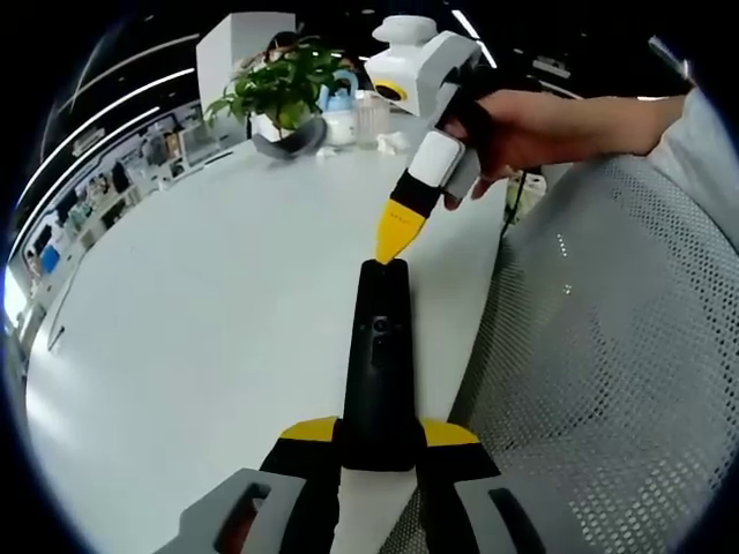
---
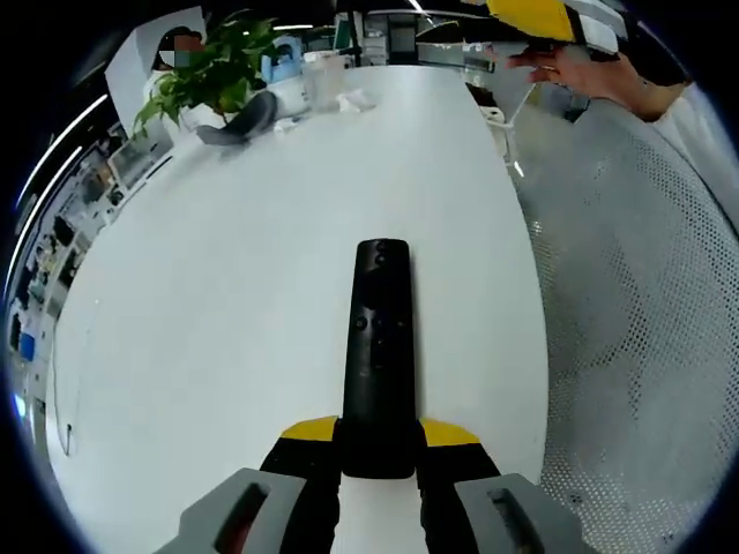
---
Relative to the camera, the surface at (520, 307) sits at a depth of 0.16 m.
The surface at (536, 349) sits 0.14 m from the camera.
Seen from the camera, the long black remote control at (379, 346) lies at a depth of 0.12 m.
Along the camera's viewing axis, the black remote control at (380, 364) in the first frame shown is 0.12 m out.
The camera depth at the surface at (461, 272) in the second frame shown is 0.17 m.
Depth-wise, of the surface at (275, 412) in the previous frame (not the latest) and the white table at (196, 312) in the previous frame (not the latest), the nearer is the surface at (275, 412) in the previous frame (not the latest).
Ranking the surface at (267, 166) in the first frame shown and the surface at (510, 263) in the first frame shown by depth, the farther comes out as the surface at (267, 166) in the first frame shown.
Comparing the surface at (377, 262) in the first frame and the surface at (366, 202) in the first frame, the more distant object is the surface at (366, 202) in the first frame.
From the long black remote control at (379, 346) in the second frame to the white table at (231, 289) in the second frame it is 0.14 m.
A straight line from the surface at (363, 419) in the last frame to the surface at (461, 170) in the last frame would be 0.26 m long.
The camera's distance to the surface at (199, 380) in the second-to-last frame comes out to 0.13 m.
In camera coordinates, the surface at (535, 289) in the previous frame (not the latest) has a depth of 0.16 m.
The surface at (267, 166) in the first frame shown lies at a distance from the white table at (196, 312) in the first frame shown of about 0.42 m.
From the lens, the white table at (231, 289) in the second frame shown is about 0.18 m away.
